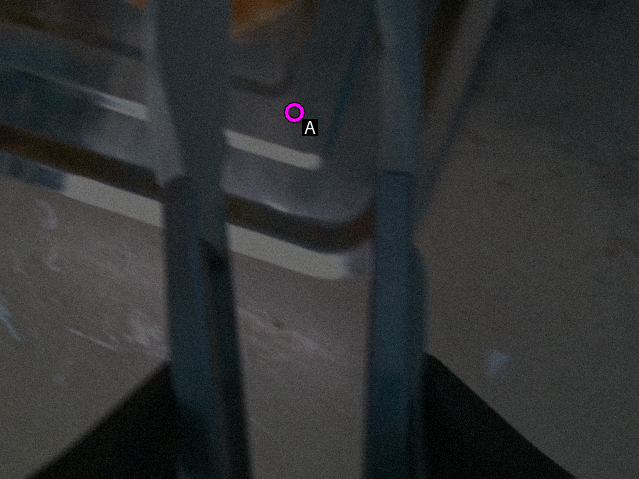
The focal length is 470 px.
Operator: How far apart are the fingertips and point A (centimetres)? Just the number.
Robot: 12.3
